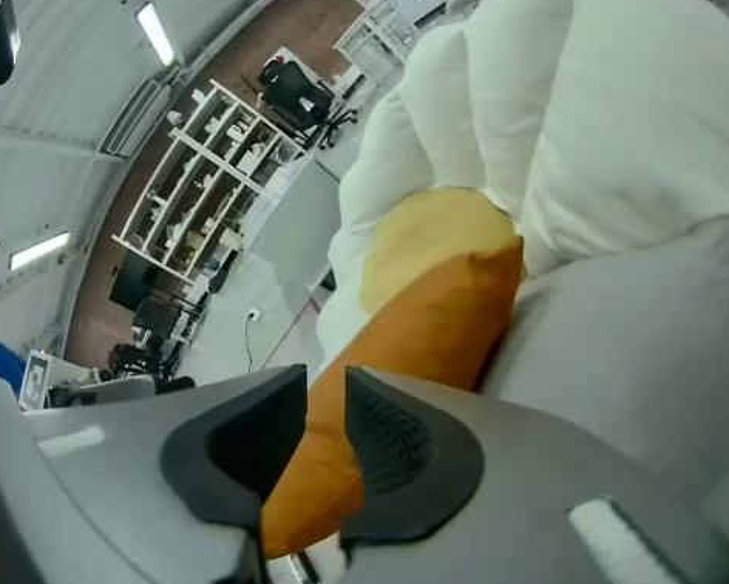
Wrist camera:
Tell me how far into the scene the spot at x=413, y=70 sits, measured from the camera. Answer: ~37 cm.
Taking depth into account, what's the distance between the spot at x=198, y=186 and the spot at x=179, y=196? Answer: ~37 cm.
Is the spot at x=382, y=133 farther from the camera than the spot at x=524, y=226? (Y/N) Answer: Y.
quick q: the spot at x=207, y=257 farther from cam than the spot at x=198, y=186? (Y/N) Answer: Y.
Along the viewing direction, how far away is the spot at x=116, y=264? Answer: ~295 cm.
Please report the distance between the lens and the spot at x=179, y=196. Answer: ~287 cm.
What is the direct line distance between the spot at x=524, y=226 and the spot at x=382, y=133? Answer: ~41 cm.
